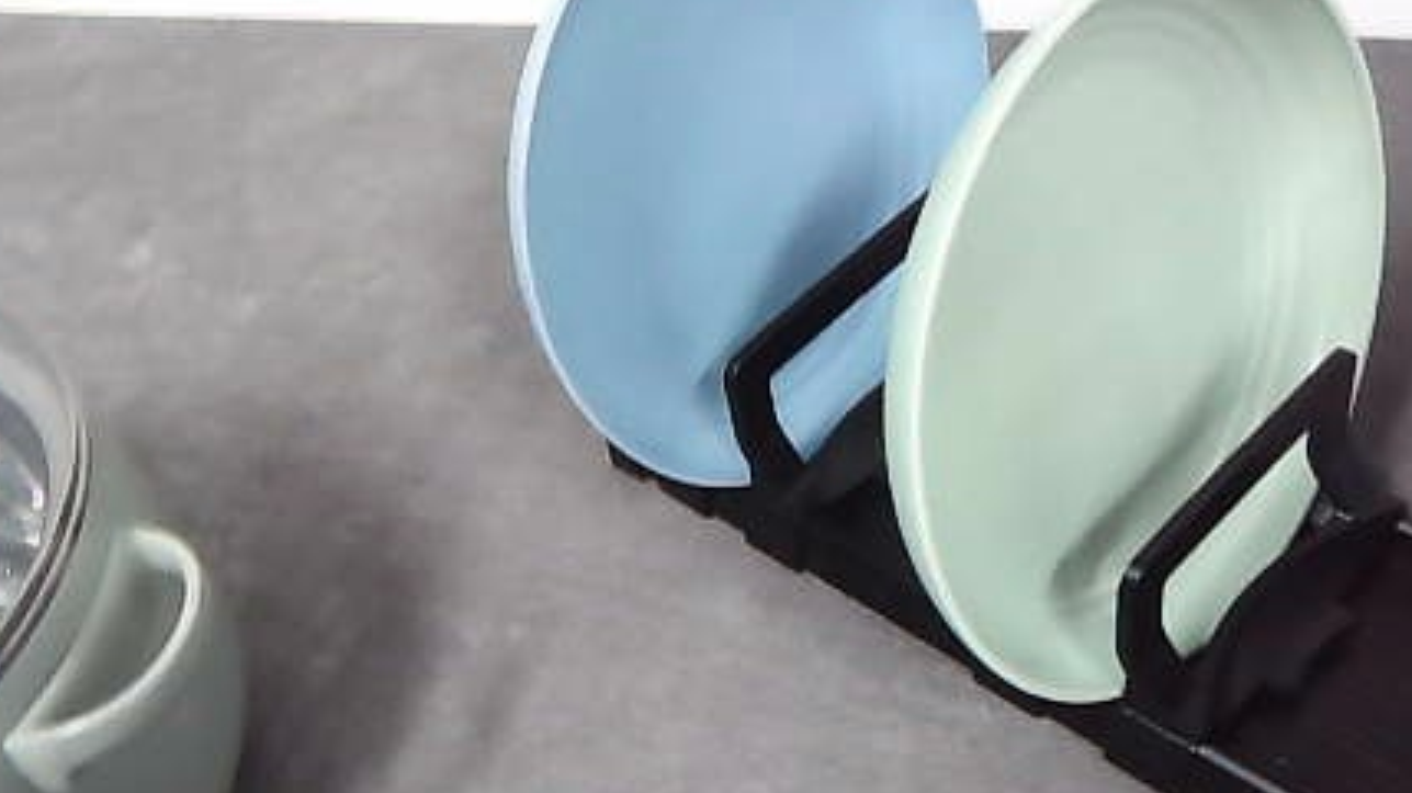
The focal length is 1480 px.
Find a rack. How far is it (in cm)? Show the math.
Pixel: (1344, 725)
Opposite edges: (1096, 743), (1330, 354)
Span in the image = sqrt((1330 - 1096)^2 + (743 - 354)^2) = 454 px
Physical span: about 12.7 cm
Distance = focal length * physical span / span in the image = 1480 * 12.7 / 454 = 41.4 cm
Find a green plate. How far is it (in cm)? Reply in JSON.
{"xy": [1147, 241], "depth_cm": 41.8}
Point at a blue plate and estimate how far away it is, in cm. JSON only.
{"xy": [761, 67], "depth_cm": 48.8}
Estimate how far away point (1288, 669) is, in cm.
43.2
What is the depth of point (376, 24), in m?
0.82
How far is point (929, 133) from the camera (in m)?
0.53
